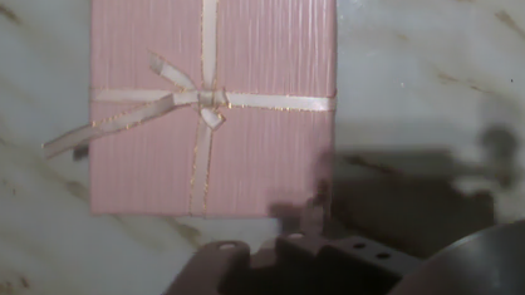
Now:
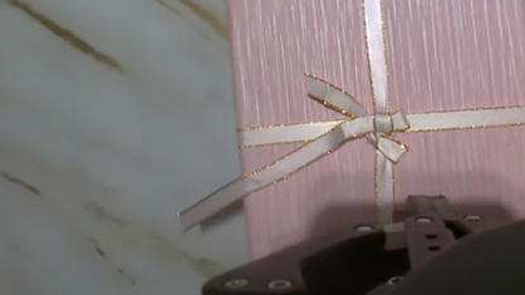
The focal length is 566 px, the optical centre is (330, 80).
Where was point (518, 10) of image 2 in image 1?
[325, 21]
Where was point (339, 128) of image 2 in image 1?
[171, 97]
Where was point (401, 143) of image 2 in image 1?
[219, 114]
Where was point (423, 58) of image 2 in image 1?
[246, 49]
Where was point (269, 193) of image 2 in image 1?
[109, 141]
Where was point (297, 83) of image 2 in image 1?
[141, 57]
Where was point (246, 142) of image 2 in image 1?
[95, 98]
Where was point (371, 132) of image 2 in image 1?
[195, 103]
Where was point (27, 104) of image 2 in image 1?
out of view
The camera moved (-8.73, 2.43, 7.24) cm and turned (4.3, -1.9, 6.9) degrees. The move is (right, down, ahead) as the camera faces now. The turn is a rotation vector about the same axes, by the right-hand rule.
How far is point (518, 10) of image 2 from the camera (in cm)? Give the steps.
Match in image 1: (325, 21)
Lens distortion: small
Without the rotation = (325, 21) rotated by (-4.3, 1.9, -6.9) degrees = (339, 63)
Disparity in x = 339 - 518 = -179 px
Pixels from centre = 339 - 330 = 9 px
Depth = (focal length * move right - pixels from centre * move ahead) / disparity = (566 * (-8.73) - 9 * 7.24) / (-179) = (-4941.18 - 65.16) / (-179) = -5006.34 / (-179) = 28.0 cm
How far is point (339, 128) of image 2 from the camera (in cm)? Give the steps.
Match in image 1: (171, 97)
Lens distortion: small
Without the rotation = (171, 97) rotated by (-4.3, 1.9, -6.9) degrees = (196, 157)
Disparity in x = 196 - 339 = -143 px
Pixels from centre = 196 - 330 = -134 px
Depth = (focal length * move right - pixels from centre * move ahead) / disparity = (566 * (-8.73) - (-134) * 7.24) / (-143) = (-4941.18 - (-970.16)) / (-143) = -3971.02 / (-143) = 27.8 cm
